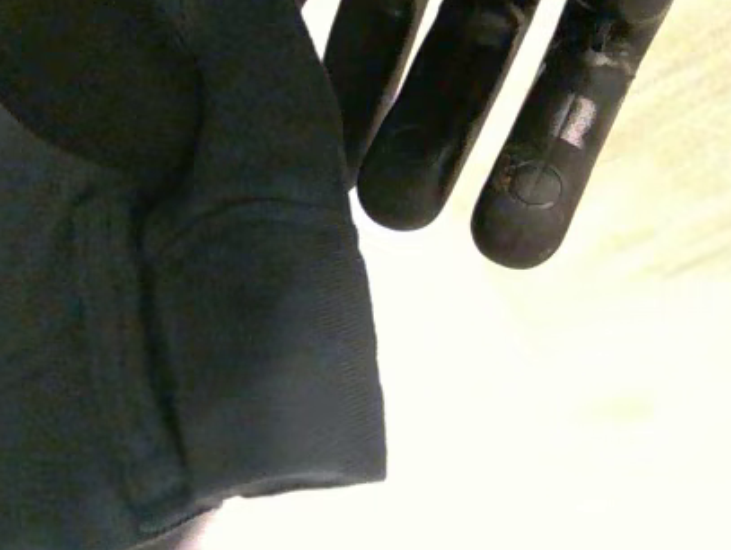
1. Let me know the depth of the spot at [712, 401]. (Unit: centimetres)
Approximately 57.2 centimetres.
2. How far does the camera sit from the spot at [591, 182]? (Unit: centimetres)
I'd say 61.8 centimetres.
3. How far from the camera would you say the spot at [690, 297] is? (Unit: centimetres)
The depth is 57.9 centimetres.
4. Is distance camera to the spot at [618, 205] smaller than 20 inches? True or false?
false
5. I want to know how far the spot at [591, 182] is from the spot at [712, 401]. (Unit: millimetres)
I get 197 millimetres.
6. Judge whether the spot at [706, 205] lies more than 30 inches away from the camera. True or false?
false
